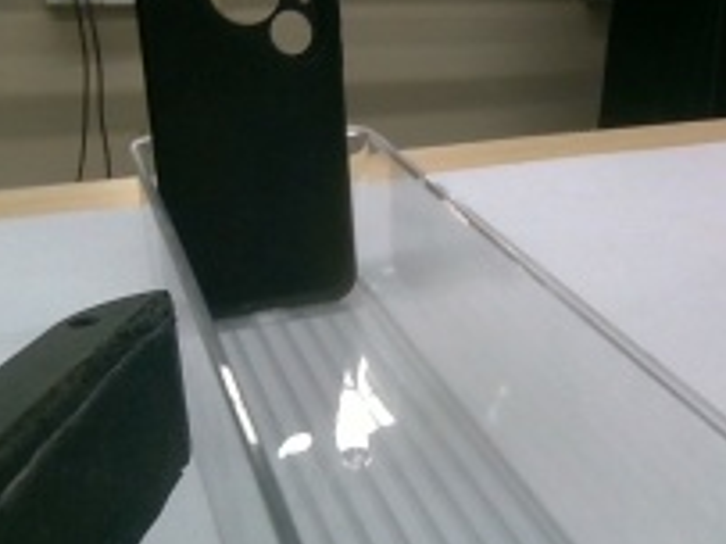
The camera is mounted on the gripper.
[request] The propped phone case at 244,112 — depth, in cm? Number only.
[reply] 32.2
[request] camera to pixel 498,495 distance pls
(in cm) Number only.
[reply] 24.6
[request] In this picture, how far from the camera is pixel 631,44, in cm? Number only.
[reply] 152.8
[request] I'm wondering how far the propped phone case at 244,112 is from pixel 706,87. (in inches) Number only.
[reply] 59.0
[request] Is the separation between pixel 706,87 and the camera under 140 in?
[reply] yes
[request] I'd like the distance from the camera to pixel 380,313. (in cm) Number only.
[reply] 34.0
